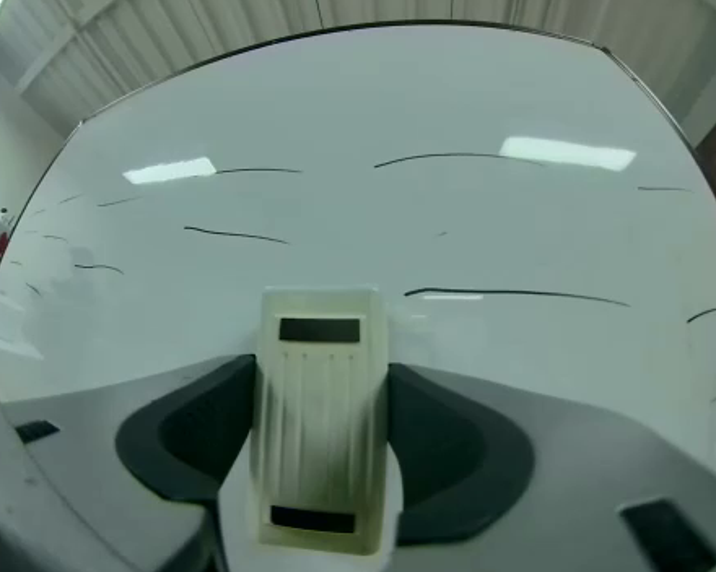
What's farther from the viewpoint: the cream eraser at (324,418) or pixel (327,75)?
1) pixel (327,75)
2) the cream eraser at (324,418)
1

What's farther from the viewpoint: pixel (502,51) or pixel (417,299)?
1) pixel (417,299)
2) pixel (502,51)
2

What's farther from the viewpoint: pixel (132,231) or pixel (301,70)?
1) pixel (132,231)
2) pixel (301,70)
2

